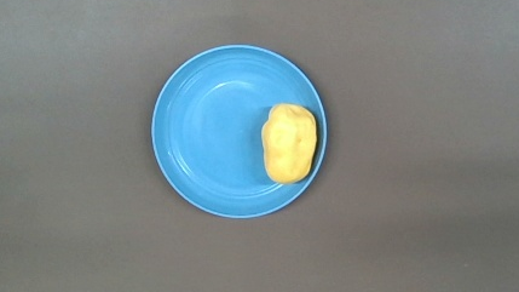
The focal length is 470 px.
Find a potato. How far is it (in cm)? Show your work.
Pixel: (289, 143)
Edges: (289, 104), (289, 183)
Span in pixels = 183 - 104 = 79 px
True span ~ 8.7 cm
Distance from the camera = focal length * true span / span in pixels = 470 * 8.7 / 79 = 51.8 cm
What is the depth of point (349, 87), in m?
0.55
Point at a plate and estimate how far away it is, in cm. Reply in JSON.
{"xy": [197, 137], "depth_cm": 55.4}
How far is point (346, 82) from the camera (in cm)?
54.8
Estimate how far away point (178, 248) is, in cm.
58.0
